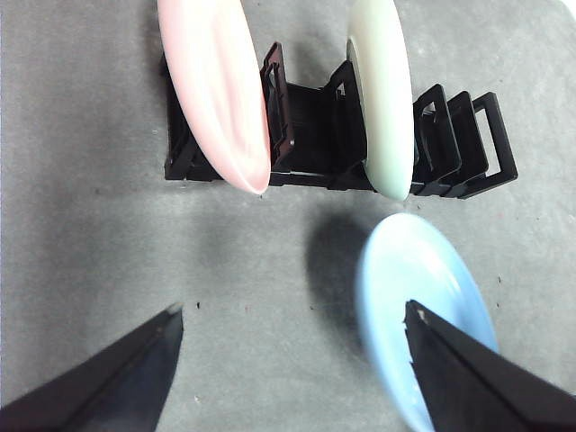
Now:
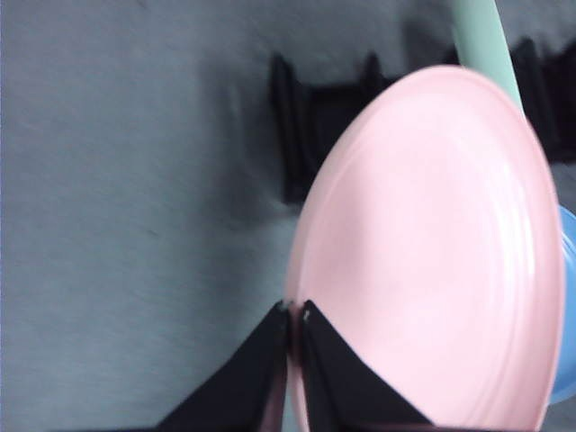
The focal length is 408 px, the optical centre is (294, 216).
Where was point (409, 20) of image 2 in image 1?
[304, 45]
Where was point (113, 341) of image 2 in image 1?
out of view
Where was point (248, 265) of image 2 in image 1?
[113, 235]
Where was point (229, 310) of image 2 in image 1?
[79, 285]
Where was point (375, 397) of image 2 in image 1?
on the gripper
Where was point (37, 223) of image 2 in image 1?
out of view
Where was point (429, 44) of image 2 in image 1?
[319, 70]
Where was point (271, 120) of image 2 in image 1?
[163, 90]
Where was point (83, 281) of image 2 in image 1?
out of view
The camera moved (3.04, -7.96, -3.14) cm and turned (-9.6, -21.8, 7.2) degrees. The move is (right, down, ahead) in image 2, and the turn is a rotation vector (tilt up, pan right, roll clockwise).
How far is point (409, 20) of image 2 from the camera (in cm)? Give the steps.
Same point in image 1: (304, 45)
Lens distortion: small
With the camera's turn undone = (304, 45) rotated by (9.6, 21.8, -7.2) degrees = (446, -72)
Disparity in y = -72 - 20 = -92 px
Pixels from centre = -72 - 216 = -288 px
Depth = (focal length × move down - pixels from centre × move ahead) / disparity = (408 × (-7.96) - (-288) × (-3.14)) / (-92) = (-3247.68 - 904.32) / (-92) = -4152 / (-92) = 45.1 cm
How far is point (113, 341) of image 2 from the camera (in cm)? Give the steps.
Same point in image 1: out of view, so can't triangulate
Estimated depth ≈ 36.7 cm
